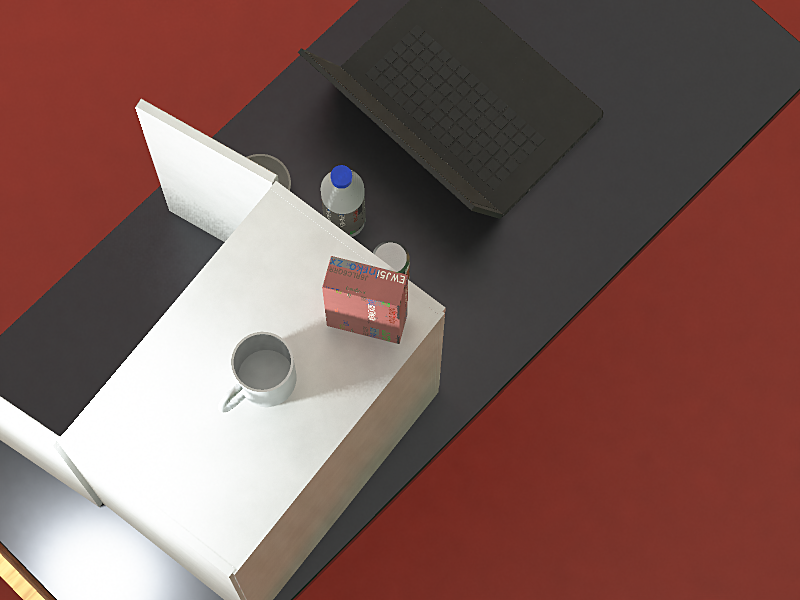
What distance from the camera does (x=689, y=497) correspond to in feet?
12.927

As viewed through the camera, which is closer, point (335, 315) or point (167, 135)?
point (335, 315)

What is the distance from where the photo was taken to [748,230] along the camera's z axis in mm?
4083

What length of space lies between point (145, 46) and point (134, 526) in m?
1.488

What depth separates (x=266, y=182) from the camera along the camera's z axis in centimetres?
268.3

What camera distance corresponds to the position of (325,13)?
13.796 ft

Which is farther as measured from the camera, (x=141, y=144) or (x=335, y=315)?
(x=141, y=144)

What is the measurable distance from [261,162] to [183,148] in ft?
1.195

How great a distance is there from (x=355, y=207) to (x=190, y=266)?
0.278 m

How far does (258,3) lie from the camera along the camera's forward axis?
421.1cm

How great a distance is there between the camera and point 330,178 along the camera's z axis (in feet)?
9.687

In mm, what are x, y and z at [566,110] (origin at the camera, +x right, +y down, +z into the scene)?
(247, -281, 3143)

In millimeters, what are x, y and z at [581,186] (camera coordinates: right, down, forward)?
(268, -167, 3123)

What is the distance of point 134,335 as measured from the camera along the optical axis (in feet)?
10.039

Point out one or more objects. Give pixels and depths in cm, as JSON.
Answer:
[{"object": "laptop", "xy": [465, 100], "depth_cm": 314.6}, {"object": "box", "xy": [365, 299], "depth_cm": 246.0}]

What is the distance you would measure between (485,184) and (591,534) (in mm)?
1036

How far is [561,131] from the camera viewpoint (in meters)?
3.134

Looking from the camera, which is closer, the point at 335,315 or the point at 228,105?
the point at 335,315
